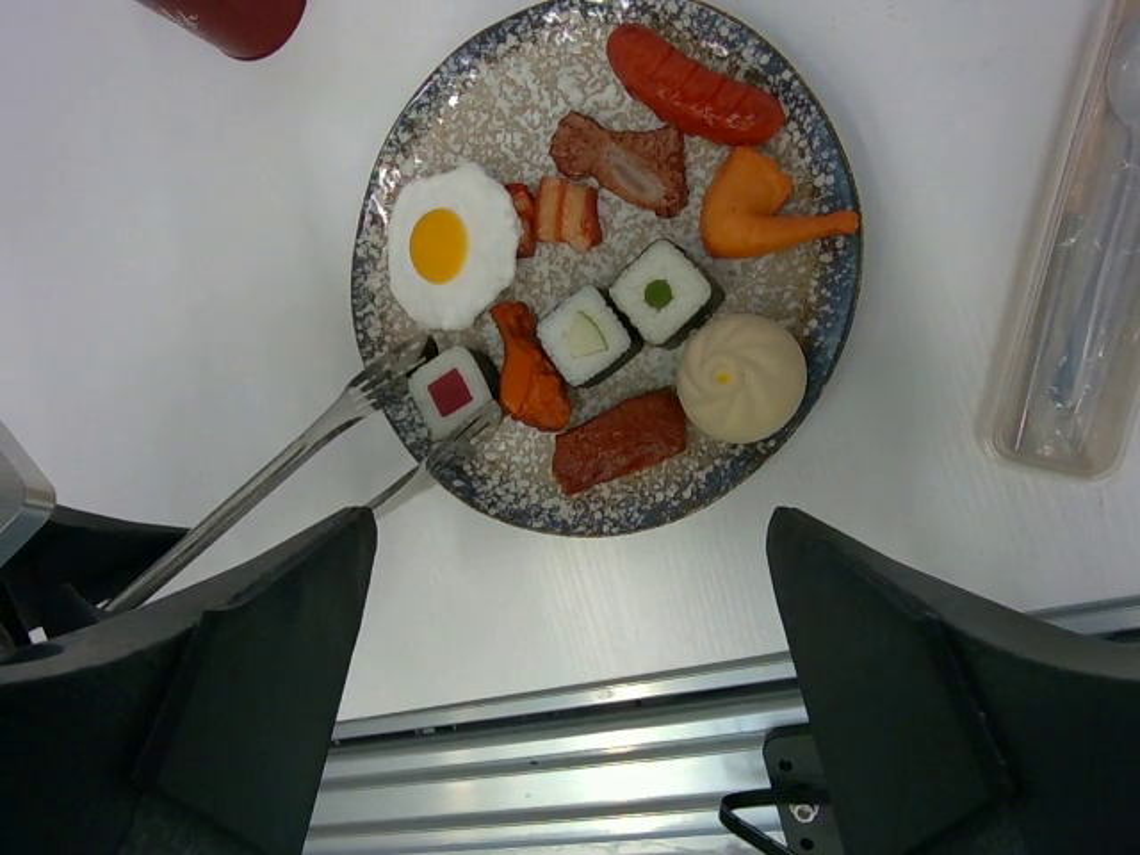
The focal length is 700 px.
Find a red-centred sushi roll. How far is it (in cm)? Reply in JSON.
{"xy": [451, 390], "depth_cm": 36.9}
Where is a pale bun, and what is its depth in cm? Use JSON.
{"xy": [740, 376], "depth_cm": 30.2}
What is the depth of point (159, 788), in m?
0.07
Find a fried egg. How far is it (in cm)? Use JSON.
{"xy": [442, 244], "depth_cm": 37.2}
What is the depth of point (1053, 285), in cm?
29.8
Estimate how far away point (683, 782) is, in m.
0.37
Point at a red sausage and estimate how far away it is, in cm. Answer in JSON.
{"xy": [695, 86], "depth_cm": 31.8}
